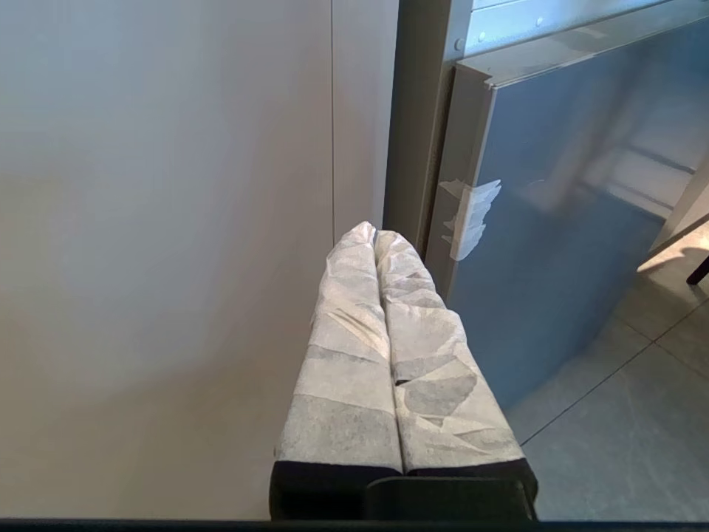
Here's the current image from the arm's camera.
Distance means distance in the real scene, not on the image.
### The point at (180, 387) from the point at (62, 134), distance?
11.4 inches

### Tell me the depth offset from the point at (62, 134) to the point at (180, 387).
8.0 inches

### If I'm looking through this camera, how far away is the point at (100, 454)?
18.8 inches

### The point at (142, 308) is how far from the camera?
15.6 inches

### How much extra depth does the point at (72, 307) have over the point at (52, 106)?
3.2 inches

